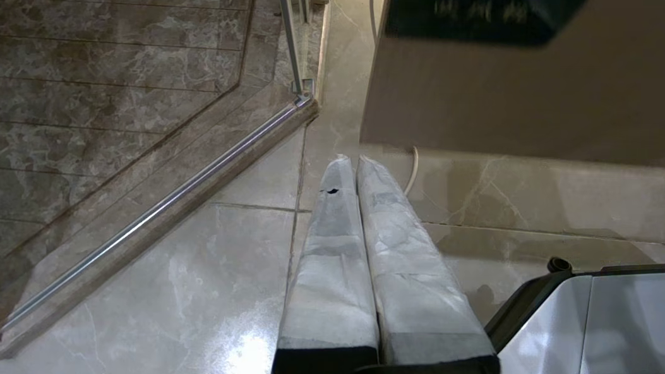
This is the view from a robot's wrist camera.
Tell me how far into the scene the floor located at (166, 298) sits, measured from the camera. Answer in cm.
Around 59.6 centimetres.
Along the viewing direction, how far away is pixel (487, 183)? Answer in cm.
65.5 centimetres or so.
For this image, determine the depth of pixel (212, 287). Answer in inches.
23.7 inches or so.
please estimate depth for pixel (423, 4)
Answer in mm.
Close to 213 millimetres.
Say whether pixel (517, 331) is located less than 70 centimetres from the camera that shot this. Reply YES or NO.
YES.
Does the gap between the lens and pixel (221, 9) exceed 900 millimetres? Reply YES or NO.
NO.
